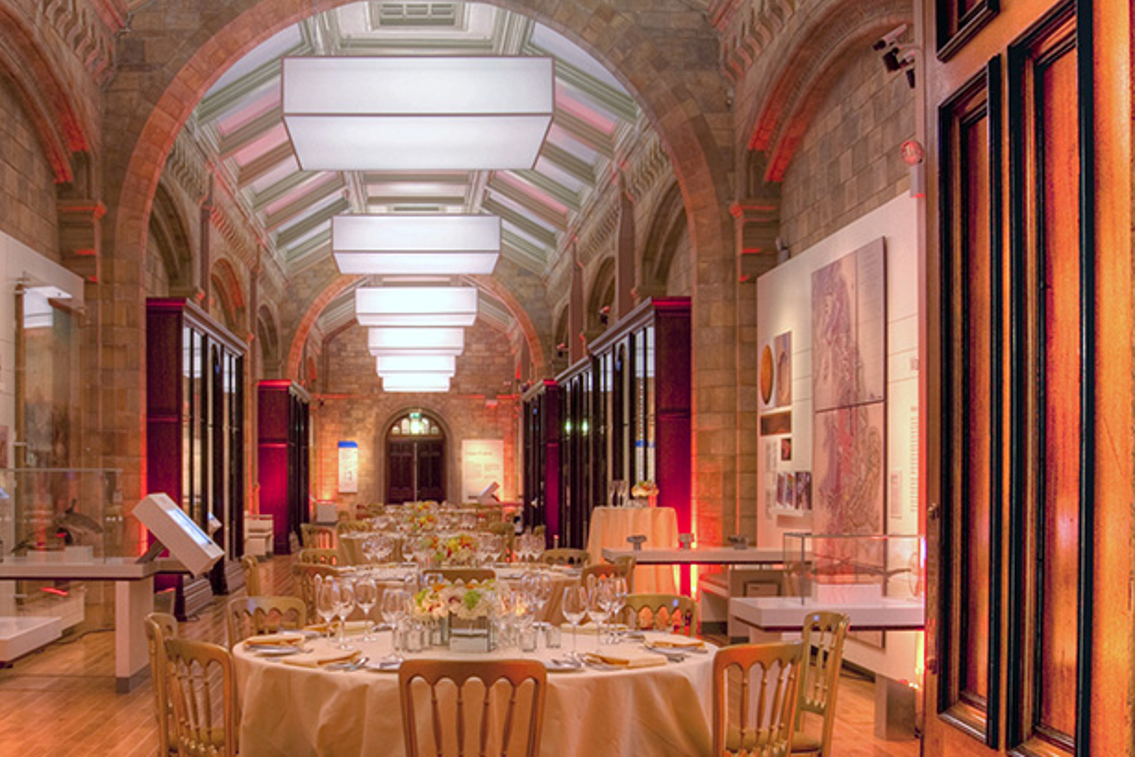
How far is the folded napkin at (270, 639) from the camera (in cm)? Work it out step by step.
Edge pixels: (244, 639), (305, 638)
Physical size ≈ 25.4 cm
Apparent size = √((305 − 244)² + (639 − 638)²) = 61 px
Focal length ≈ 1290 px
Distance from the camera = focal length × physical size / apparent size = 1290 × 25.4 / 61 = 537.1 cm
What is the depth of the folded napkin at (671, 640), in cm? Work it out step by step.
Edge pixels: (645, 640), (704, 642)
Physical size ≈ 24.5 cm
Apparent size = √((704 − 645)² + (642 − 640)²) = 59 px
Distance from the camera = focal length × physical size / apparent size = 1290 × 24.5 / 59 = 535.7 cm
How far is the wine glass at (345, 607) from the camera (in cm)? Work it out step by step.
Edge pixels: (343, 578), (343, 644)
Physical size ≈ 27.2 cm
Apparent size = 644 − 578 = 66 px
Distance from the camera = focal length × physical size / apparent size = 1290 × 27.2 / 66 = 531.6 cm
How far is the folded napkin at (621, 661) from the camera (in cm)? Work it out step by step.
Edge pixels: (584, 660), (667, 661)
Physical size ≈ 31.1 cm
Apparent size = √((667 − 584)² + (661 − 660)²) = 83 px
Distance from the camera = focal length × physical size / apparent size = 1290 × 31.1 / 83 = 483.4 cm
